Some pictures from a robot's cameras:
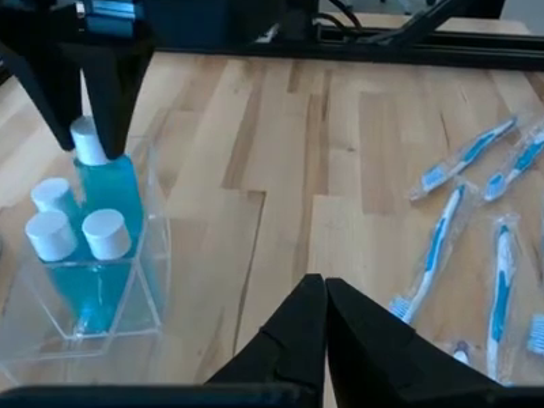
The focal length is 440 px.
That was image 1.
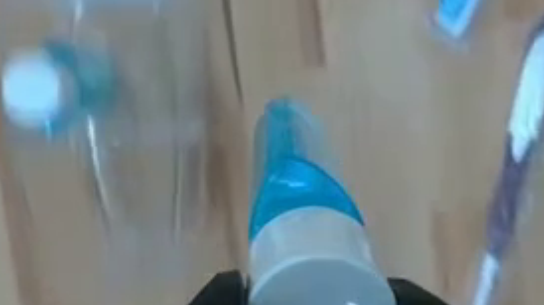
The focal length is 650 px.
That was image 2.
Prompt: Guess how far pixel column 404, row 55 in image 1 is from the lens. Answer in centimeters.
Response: 59.3 centimetres

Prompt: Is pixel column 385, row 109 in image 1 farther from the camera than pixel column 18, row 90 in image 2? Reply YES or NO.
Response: YES

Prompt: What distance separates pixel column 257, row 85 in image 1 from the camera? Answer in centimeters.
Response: 55.8 centimetres

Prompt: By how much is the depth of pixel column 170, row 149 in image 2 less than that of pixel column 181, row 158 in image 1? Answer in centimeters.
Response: 12.2 centimetres

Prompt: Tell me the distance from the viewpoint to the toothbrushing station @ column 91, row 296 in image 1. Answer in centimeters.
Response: 26.9 centimetres

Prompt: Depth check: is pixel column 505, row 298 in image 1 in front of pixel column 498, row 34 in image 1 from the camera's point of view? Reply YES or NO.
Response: YES

